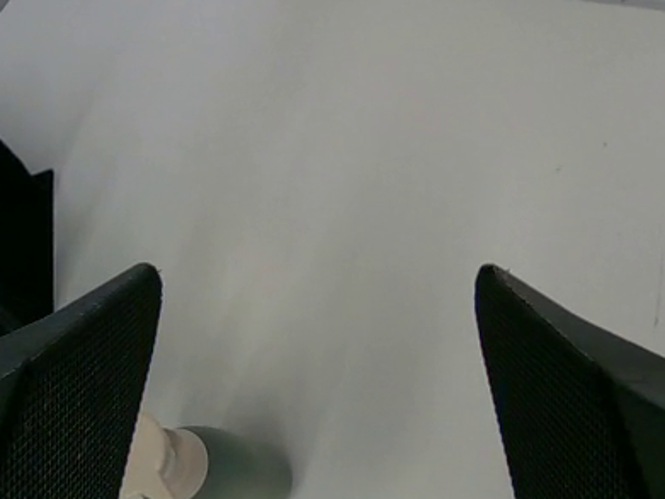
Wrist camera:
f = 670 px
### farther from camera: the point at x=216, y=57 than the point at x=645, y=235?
Yes.

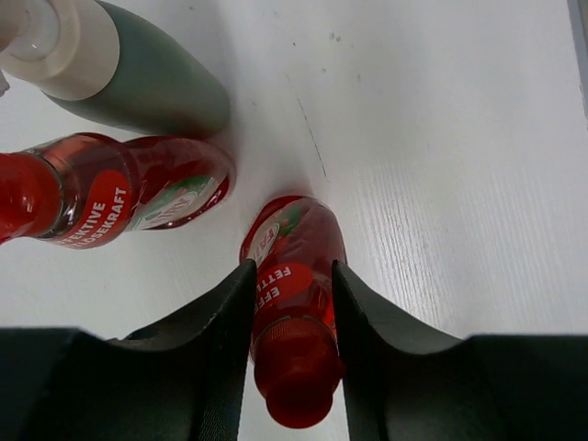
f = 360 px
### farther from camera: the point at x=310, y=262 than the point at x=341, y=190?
No.

